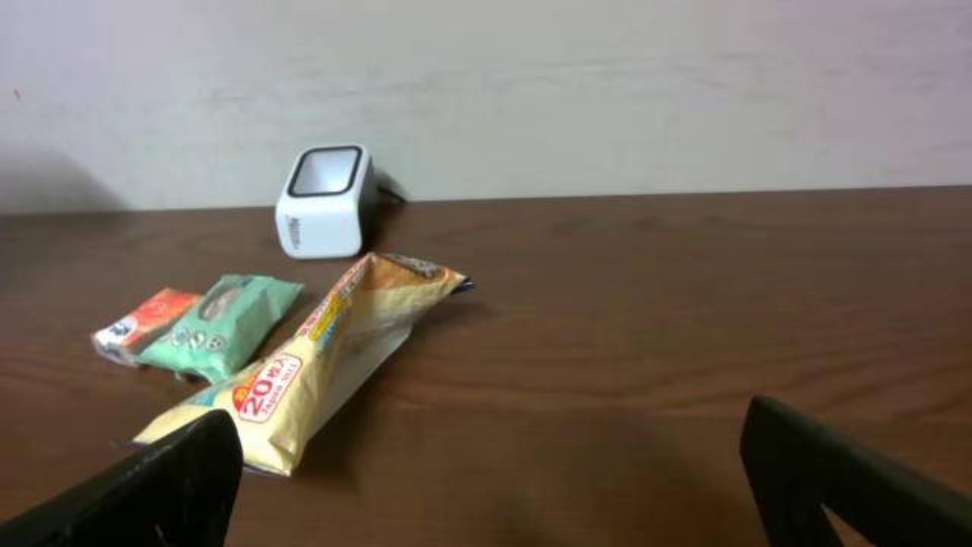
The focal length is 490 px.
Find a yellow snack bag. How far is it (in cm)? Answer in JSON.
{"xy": [289, 392], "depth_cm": 24.8}
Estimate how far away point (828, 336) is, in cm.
35.1
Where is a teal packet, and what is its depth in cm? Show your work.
Pixel: (210, 341)
Edges: (176, 374), (277, 279)
Size in pixels = sqrt((277 - 176)^2 + (374 - 279)^2) = 139 px
True size: about 10.2 cm
Depth = focal length * true size / size in pixels = 490 * 10.2 / 139 = 36.0 cm
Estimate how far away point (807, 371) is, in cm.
32.4
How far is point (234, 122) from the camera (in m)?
0.613
